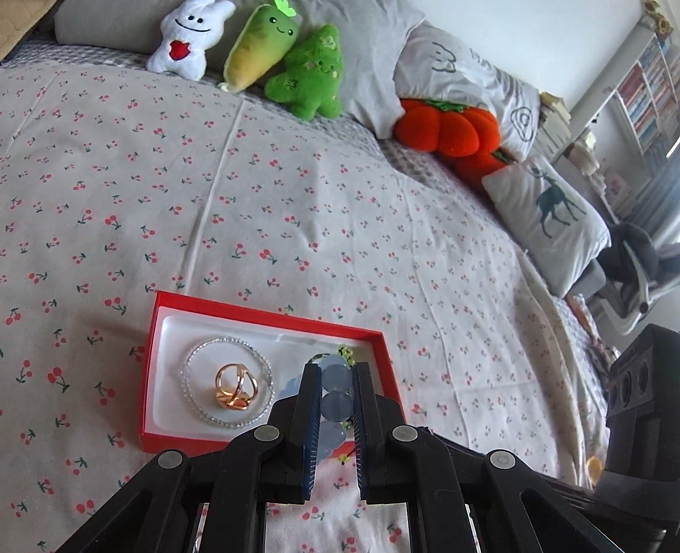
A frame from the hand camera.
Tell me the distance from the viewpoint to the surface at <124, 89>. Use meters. Somewhere near 0.282 m.
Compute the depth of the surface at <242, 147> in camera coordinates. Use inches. The depth is 14.4 in.
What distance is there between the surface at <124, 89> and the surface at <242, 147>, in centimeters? About 20.5 cm, straight-line.
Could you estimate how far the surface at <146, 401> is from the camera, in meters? It's 0.142 m away.
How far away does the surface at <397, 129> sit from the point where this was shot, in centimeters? About 77.8 cm from the camera.
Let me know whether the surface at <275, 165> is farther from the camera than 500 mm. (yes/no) no
